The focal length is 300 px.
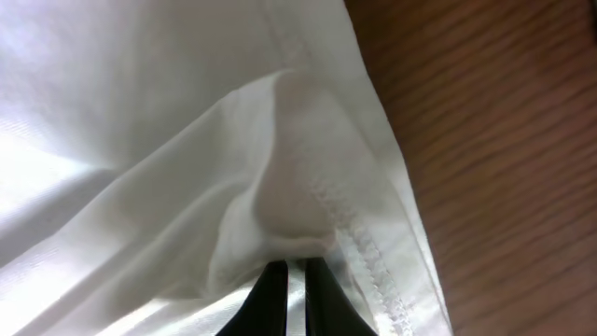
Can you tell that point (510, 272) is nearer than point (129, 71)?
No

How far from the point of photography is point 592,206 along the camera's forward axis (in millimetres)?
96

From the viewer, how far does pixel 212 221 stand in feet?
0.300

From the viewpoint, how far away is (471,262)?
0.327ft

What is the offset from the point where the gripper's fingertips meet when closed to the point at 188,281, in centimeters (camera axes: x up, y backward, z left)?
(-0.2, -0.1, 3.4)

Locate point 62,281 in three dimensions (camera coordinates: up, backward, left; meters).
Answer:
(-0.036, -0.094, 0.073)

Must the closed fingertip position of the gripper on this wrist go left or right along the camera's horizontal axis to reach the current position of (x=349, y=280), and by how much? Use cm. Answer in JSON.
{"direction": "right", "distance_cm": 1.8}

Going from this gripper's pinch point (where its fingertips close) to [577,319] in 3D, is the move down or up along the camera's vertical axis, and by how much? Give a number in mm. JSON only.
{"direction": "down", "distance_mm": 20}

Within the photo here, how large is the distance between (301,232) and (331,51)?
0.172 ft

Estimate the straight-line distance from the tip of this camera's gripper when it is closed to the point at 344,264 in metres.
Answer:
0.016

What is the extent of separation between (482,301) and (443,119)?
6.8 cm

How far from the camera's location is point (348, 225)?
0.304ft

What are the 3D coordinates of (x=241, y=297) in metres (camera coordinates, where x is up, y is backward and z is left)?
(-0.043, -0.098, 0.018)

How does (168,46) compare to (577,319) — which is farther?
(577,319)

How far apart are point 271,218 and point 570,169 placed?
92mm

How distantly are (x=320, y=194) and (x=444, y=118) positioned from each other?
0.041 meters

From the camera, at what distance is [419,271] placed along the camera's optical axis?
9.9cm

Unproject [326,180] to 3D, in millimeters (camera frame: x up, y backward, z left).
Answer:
(-4, -89, -9)

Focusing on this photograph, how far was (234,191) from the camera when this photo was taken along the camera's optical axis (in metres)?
0.089

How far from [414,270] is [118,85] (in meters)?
0.104

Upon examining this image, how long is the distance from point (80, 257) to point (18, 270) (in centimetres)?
2.0

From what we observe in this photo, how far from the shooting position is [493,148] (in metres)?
0.089

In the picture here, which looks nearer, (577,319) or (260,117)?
(260,117)

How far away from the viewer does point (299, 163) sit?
87mm

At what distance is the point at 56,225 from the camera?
89 mm
